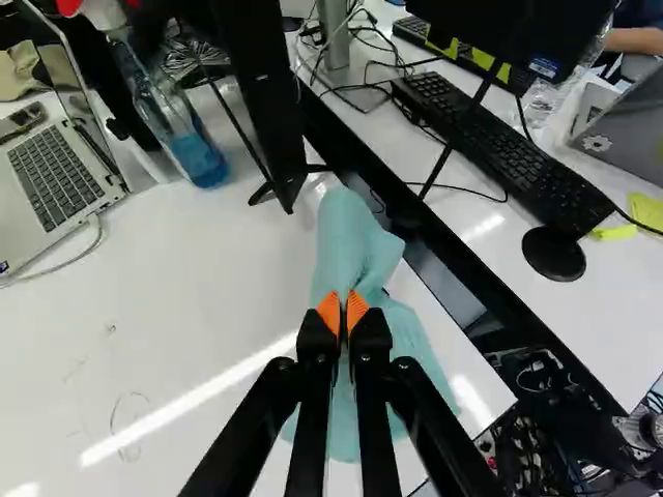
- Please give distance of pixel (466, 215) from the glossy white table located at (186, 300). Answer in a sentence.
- In the real scene, pixel (466, 215) and the glossy white table located at (186, 300) are separated by 43.4 cm, point to point.
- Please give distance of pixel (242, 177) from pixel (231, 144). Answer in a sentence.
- In the real scene, pixel (242, 177) and pixel (231, 144) are separated by 9.4 cm, point to point.
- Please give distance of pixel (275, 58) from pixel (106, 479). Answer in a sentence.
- In the real scene, pixel (275, 58) and pixel (106, 479) are separated by 45.3 cm, point to point.
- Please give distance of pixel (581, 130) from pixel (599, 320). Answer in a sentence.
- In the real scene, pixel (581, 130) and pixel (599, 320) are separated by 32.7 cm, point to point.
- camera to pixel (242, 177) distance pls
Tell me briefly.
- The camera's distance to pixel (242, 177) comes out to 43.6 cm.
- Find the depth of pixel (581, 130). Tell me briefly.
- Measured from the camera, pixel (581, 130) is 41.9 cm away.
